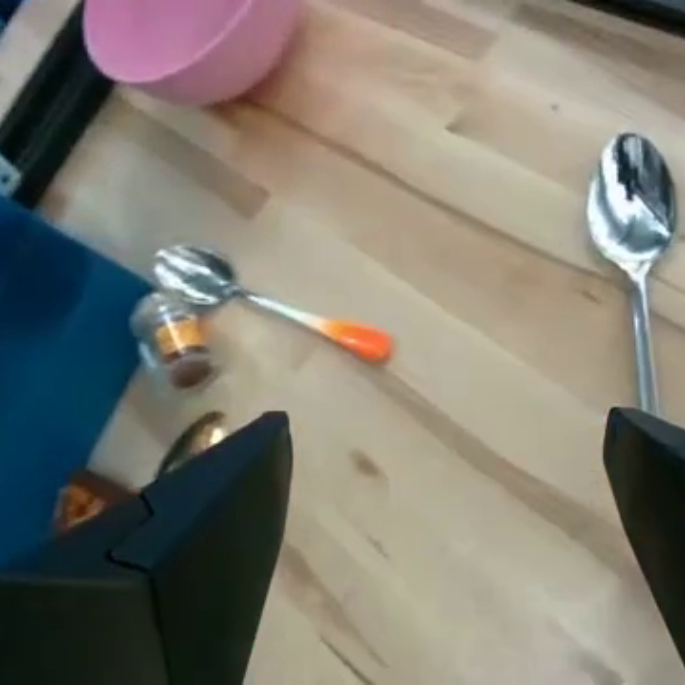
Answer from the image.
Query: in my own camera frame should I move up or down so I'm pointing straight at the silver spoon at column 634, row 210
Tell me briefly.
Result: Up, in the image.
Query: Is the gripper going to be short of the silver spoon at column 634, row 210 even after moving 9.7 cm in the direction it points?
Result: Yes
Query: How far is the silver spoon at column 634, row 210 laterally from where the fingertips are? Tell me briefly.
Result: About 9.6 cm to the right.
